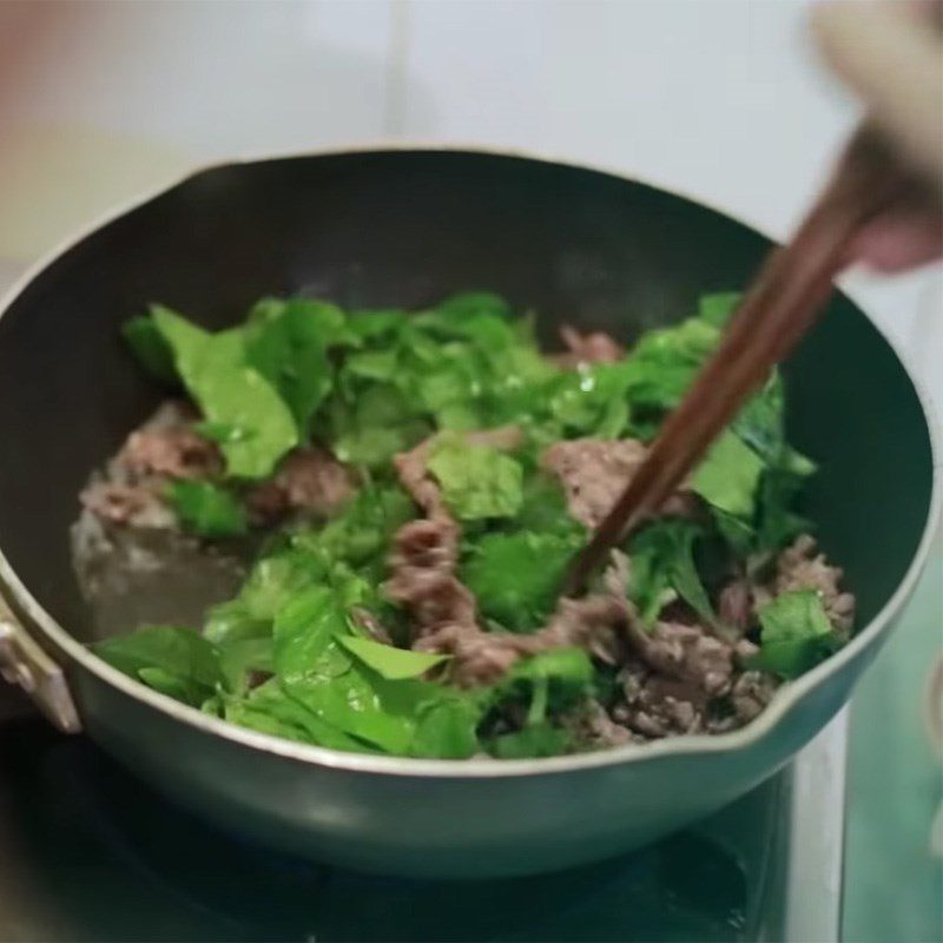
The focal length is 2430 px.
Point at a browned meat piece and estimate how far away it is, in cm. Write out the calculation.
Position in the image: (437, 574)
Edges: (426, 440), (461, 683)
Span in pixels = sqrt((461 - 426)**2 + (683 - 440)**2) = 246 px
True span ~ 6.0 cm
Depth = focal length * true span / span in pixels = 2430 * 6.0 / 246 = 59.3 cm
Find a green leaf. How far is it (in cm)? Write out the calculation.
Position in the image: (230, 394)
Edges: (158, 305), (276, 461)
Span in pixels = sqrt((276 - 158)**2 + (461 - 305)**2) = 196 px
True span ~ 5.4 cm
Depth = focal length * true span / span in pixels = 2430 * 5.4 / 196 = 66.9 cm
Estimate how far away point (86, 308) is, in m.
0.659
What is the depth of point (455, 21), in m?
0.691
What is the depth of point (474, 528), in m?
0.621
